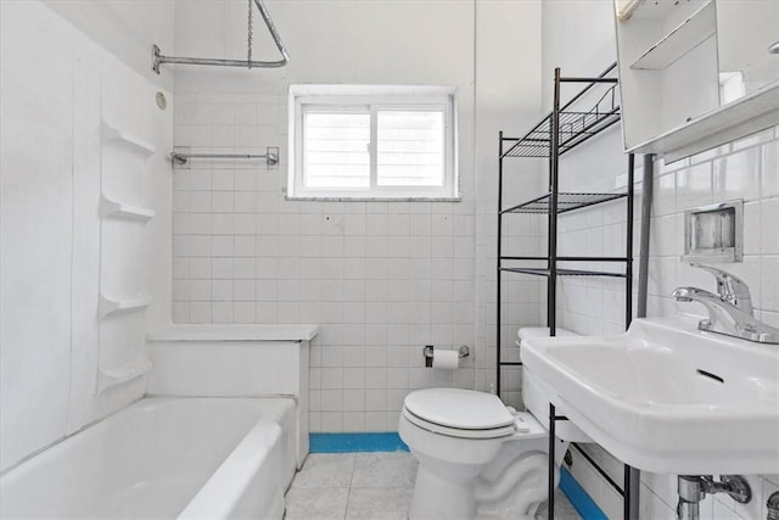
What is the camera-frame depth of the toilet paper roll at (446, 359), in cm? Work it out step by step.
Edges: (432, 359), (460, 359)
Physical size across the line of sight ≈ 13.5 cm
Apparent size = 460 - 432 = 28 px
Focal length ≈ 370 px
Depth = focal length × physical size / apparent size = 370 × 13.5 / 28 = 178.4 cm
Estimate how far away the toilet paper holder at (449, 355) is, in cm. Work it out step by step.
Edges: (422, 354), (470, 354)
Physical size across the line of sight ≈ 24.4 cm
Apparent size = 470 - 422 = 48 px
Depth = focal length × physical size / apparent size = 370 × 24.4 / 48 = 188.1 cm
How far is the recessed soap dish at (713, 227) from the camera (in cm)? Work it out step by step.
Edges: (713, 203), (713, 263)
Physical size across the line of sight ≈ 14.2 cm
Apparent size = 263 - 203 = 60 px
Depth = focal length × physical size / apparent size = 370 × 14.2 / 60 = 87.6 cm
